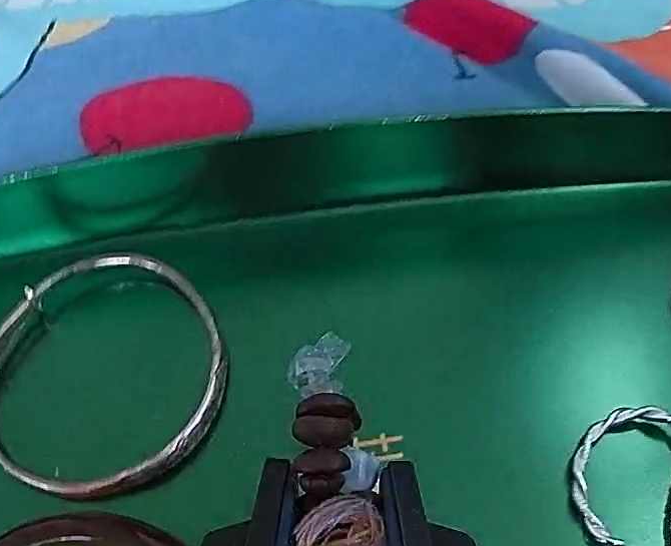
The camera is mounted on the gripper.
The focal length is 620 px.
Pixel (369, 196) sits 18.2cm from the camera.
Out of pixel (490, 405) and pixel (123, 189), the one further from the camera is pixel (123, 189).
The estimated depth of pixel (178, 498) from the camera is 12.9cm.
Comparing how far pixel (230, 497) and pixel (574, 321) are from the camera, the farther is pixel (574, 321).
Relative to the camera, pixel (352, 460) sits at a depth of 11.4cm.
A string stretched from pixel (574, 321) to pixel (369, 196) would measure 6.9cm.
